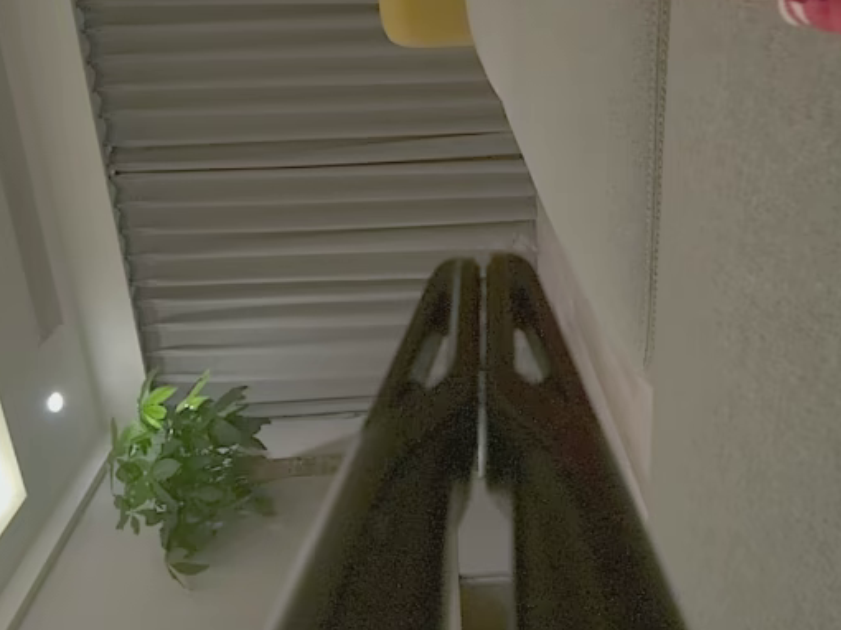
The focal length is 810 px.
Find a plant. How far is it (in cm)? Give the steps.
Pixel: (190, 447)
Edge pixels: (183, 398), (197, 572)
Apparent size = sqrt((197 - 183)**2 + (572 - 398)**2) = 175 px
Actual size ~ 71.2 cm
Distance from the camera = focal length * actual size / apparent size = 810 * 71.2 / 175 = 329.6 cm
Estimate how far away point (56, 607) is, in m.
3.11
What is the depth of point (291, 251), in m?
4.01
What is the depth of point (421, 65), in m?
3.74
